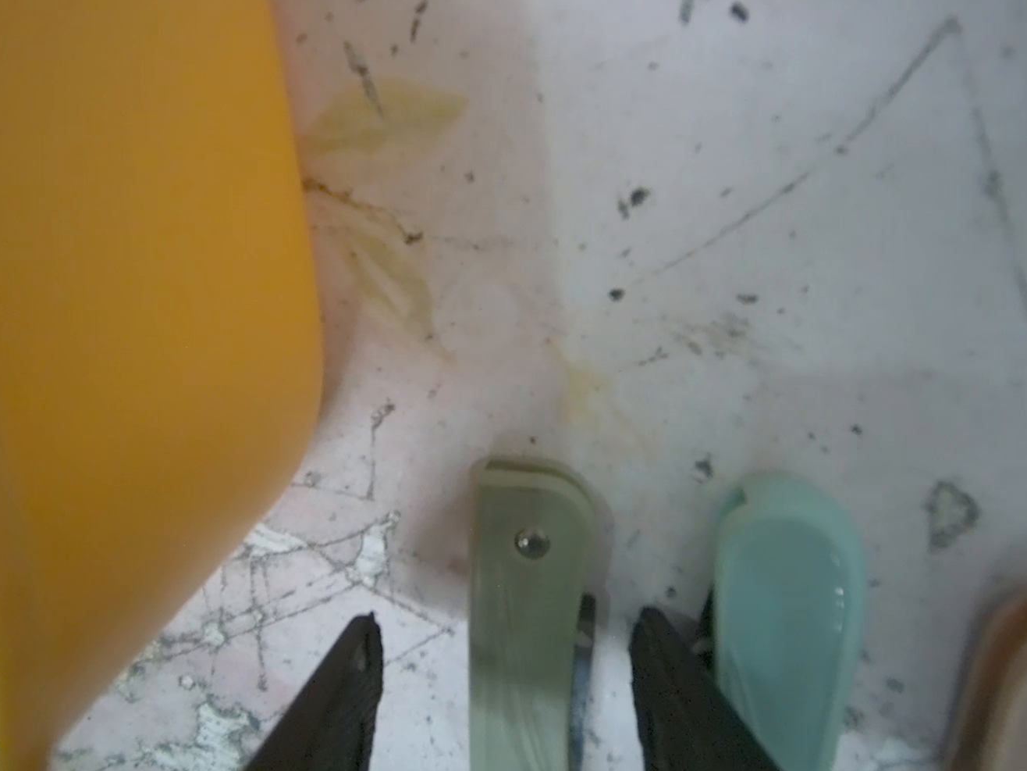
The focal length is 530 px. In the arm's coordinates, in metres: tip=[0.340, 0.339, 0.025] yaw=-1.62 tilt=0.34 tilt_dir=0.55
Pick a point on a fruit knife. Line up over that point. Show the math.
Fruit knife: at (524, 657)
Going straight down, the gripper lands at: (503, 645)
Error right in the image: about 0.004 m
Error up in the image: about -0.001 m
Image right, in the arm's axes = (cos(yaw), sin(yaw)) = (cos(-1.62), sin(-1.62)) = (-0.049, -0.999)
Image up, in the arm's axes = (-sin(yaw), cos(yaw)) = (0.999, -0.049)
Move = error right * image right + error up * image up = 0.004 * (-0.049, -0.999) + (-0.001) * (0.999, -0.049) = (-0.001, -0.004) m
New position = tip + move = (0.340, 0.339) + (-0.001, -0.004) = (0.339, 0.335) m
Length of the move = sqrt((-0.001)^2 + (-0.004)^2) = 0.004 m
Already lined up (within 0.02 m)? 0.004 < 0.02, so yes
